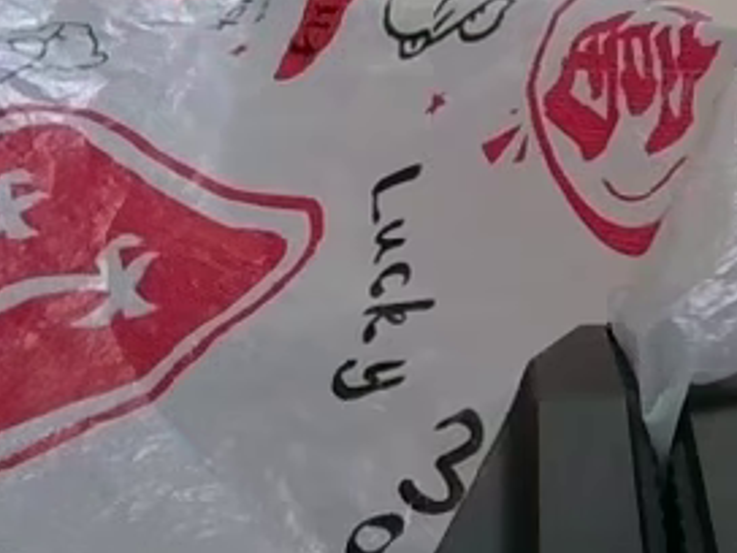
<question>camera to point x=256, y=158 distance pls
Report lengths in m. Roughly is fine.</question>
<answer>0.17m</answer>
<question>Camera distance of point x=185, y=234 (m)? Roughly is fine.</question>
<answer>0.17m</answer>
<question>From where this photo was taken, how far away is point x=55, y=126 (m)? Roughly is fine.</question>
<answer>0.19m</answer>
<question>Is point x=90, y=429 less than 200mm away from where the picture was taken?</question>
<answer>yep</answer>
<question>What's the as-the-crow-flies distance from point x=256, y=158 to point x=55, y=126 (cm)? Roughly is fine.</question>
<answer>4cm</answer>
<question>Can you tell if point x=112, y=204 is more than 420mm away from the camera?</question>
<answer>nope</answer>
